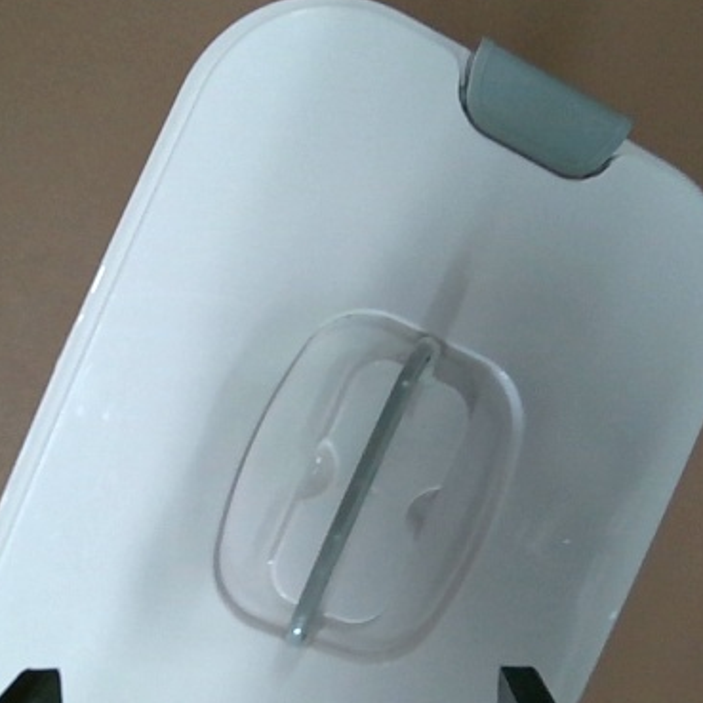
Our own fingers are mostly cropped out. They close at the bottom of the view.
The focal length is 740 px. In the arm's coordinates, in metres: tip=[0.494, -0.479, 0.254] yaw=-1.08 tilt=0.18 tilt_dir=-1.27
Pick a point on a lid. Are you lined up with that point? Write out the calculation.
Lid: at (189, 378)
Going straight down, the gripper lands at: (246, 539)
Offset right in the image: about -0.018 m
Offset up in the image: about 0.061 m
Image right, in the arm's axes = (cos(yaw), sin(yaw)) = (cos(-1.08), sin(-1.08)) = (0.471, -0.882)
Image up, in the arm's axes = (-sin(yaw), cos(yaw)) = (0.882, 0.471)
Move = offset right * image right + offset up * image up = -0.018 * (0.471, -0.882) + 0.061 * (0.882, 0.471) = (0.045, 0.045) m
New position = tip + move = (0.494, -0.479) + (0.045, 0.045) = (0.539, -0.434) m
Distance to move = sqrt(0.045^2 + 0.045^2) = 0.064 m
Lined up (within 0.02 m)? 0.064 >= 0.02, so no
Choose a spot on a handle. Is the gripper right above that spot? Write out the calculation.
Handle: at (361, 488)
Going straight down, the gripper lands at: (246, 539)
Offset right in the image: about 0.043 m
Offset up in the image: about 0.017 m
Image right, in the arm's axes = (cos(yaw), sin(yaw)) = (cos(-1.08), sin(-1.08)) = (0.471, -0.882)
Image up, in the arm's axes = (-sin(yaw), cos(yaw)) = (0.882, 0.471)
Move = offset right * image right + offset up * image up = 0.043 * (0.471, -0.882) + 0.017 * (0.882, 0.471) = (0.035, -0.030) m
New position = tip + move = (0.494, -0.479) + (0.035, -0.030) = (0.529, -0.509) m
Distance to move = sqrt(0.035^2 + (-0.030)^2) = 0.046 m
Lined up (within 0.02 m)? 0.046 >= 0.02, so no
